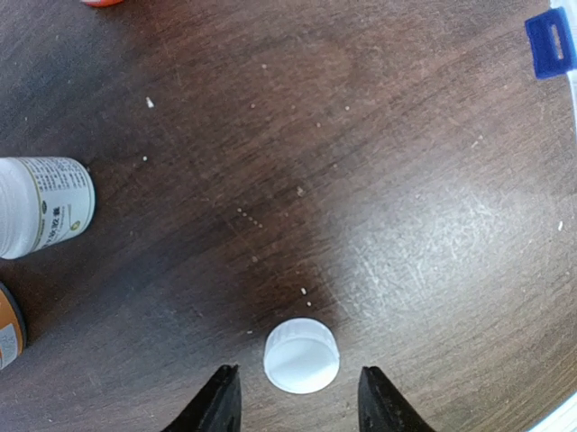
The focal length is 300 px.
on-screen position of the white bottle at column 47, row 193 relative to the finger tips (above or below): above
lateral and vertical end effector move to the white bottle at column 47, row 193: left 8.3 cm, up 6.5 cm
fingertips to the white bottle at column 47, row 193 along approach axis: 1.0 cm
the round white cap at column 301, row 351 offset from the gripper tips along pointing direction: 1.6 cm
